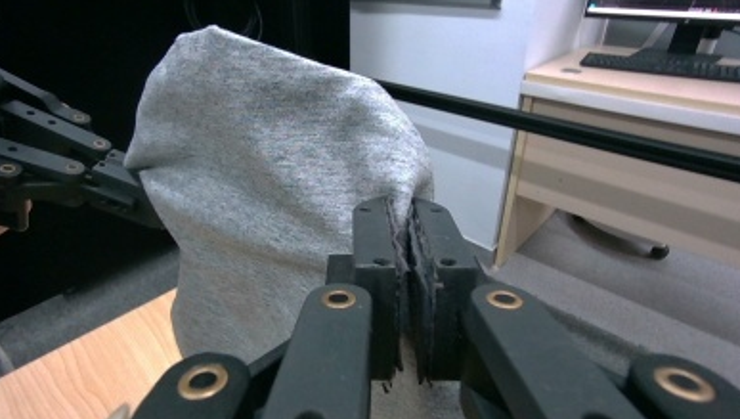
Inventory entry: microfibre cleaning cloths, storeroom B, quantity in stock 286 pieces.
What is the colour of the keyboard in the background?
Black
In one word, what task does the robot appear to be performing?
Folding
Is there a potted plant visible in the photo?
No, there is no potted plant visible in the photo.
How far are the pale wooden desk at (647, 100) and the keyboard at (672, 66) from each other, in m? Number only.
0.29
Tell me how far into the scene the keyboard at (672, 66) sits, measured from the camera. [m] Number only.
1.22
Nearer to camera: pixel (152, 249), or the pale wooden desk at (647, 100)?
pale wooden desk at (647, 100)
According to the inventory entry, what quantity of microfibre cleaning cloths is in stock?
286 pieces
